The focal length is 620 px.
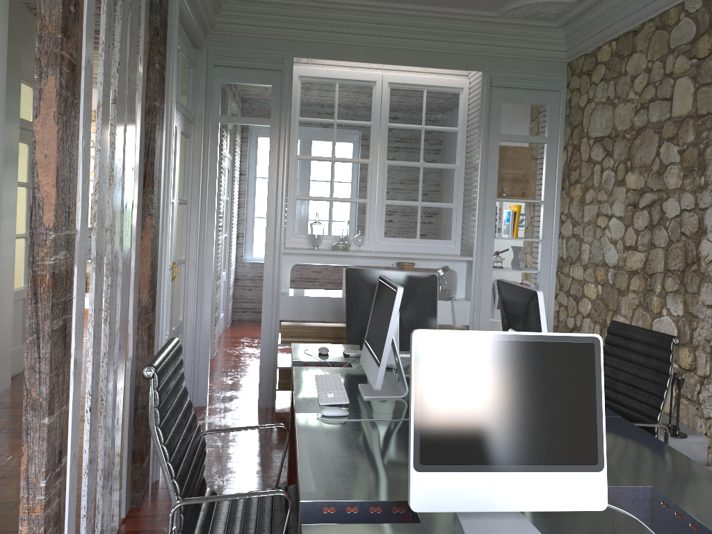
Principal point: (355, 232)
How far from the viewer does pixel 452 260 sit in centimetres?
502

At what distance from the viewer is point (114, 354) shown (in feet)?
8.60

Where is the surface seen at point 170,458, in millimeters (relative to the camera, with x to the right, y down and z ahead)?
(-535, 652, 1777)

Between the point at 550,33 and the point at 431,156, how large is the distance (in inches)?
51.6

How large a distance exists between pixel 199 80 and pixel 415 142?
1.80 metres

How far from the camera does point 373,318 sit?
278cm

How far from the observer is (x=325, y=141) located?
5.04m

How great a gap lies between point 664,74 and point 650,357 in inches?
69.6

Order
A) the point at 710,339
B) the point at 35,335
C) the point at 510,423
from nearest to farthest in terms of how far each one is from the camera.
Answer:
the point at 510,423, the point at 35,335, the point at 710,339

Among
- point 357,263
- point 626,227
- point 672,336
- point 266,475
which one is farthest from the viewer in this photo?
point 357,263

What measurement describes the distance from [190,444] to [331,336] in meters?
2.68

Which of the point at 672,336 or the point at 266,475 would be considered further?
the point at 266,475

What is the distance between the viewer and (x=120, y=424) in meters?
2.73

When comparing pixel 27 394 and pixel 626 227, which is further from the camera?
pixel 626 227

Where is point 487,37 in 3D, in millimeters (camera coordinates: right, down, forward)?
(1005, -1493, 4720)

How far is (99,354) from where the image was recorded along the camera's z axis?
2363mm

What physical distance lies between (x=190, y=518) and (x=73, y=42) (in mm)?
1475

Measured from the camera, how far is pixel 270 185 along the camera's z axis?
464 cm

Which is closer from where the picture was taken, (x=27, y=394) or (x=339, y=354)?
(x=27, y=394)

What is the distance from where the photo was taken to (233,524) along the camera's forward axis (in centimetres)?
205

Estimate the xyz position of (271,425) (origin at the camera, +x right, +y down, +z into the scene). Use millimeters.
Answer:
(-316, 722, 2301)

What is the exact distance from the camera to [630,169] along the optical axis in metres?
3.91

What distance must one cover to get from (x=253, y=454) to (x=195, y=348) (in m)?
1.13
